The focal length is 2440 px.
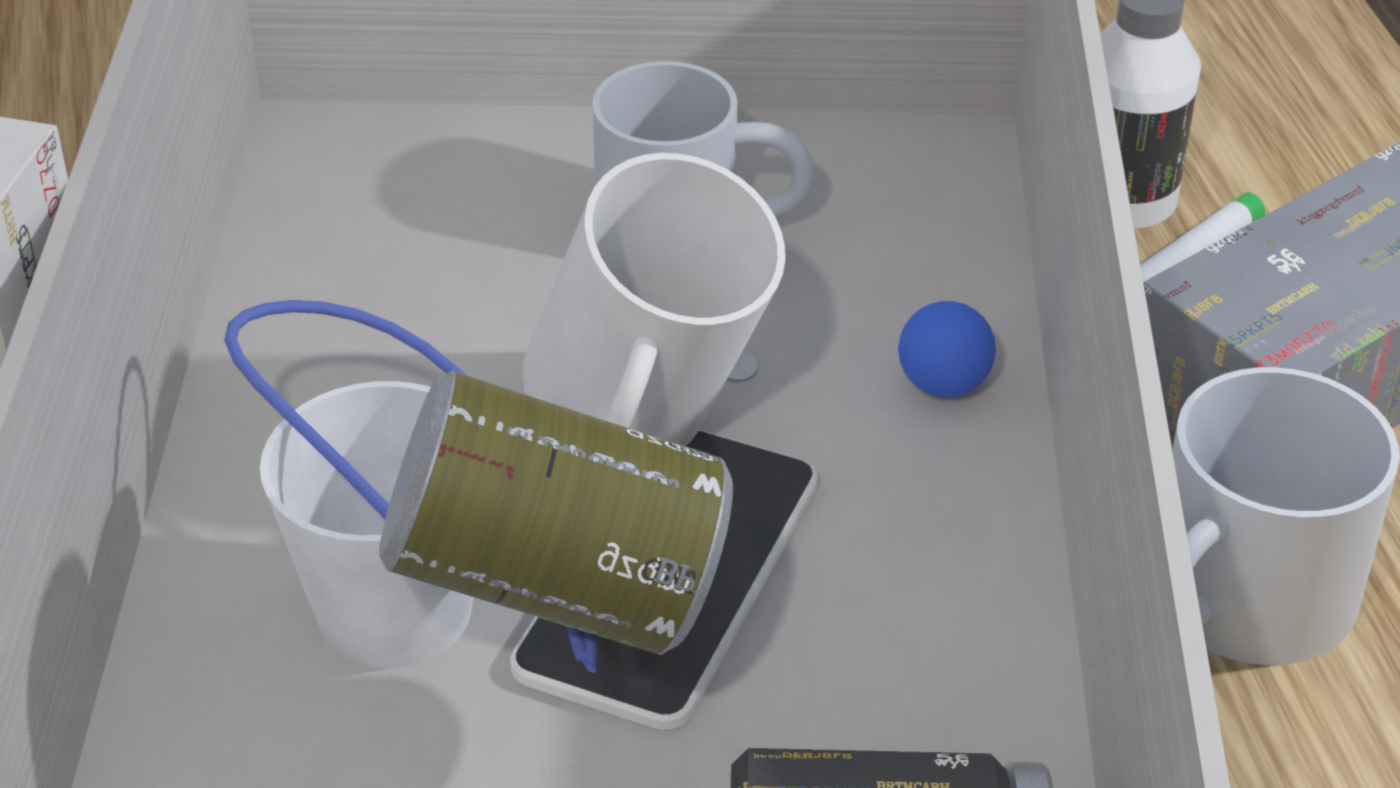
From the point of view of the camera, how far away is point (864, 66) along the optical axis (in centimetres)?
122.5

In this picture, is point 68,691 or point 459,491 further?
point 68,691

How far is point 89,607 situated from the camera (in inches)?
36.88

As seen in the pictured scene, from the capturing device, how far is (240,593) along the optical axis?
99.1 cm

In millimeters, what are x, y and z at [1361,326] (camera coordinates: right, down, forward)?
(276, -28, 1018)

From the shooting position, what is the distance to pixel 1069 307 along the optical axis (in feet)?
3.35

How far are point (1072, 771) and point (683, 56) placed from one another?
1.501 ft

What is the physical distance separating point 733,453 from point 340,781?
0.750 ft

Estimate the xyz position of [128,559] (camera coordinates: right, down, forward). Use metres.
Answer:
(-0.233, 0.068, 0.995)

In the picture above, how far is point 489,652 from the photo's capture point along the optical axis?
3.177ft

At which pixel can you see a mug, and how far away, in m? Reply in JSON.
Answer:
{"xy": [1271, 554], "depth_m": 0.929}

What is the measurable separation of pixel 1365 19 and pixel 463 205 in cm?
50.4

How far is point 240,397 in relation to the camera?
1.08m

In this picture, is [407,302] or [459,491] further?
[407,302]

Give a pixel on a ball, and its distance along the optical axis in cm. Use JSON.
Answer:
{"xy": [947, 349], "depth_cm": 105.3}

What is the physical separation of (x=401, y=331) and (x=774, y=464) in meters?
0.17

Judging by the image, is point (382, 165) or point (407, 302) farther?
point (382, 165)

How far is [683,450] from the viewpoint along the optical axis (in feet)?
2.85

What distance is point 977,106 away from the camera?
1.24m
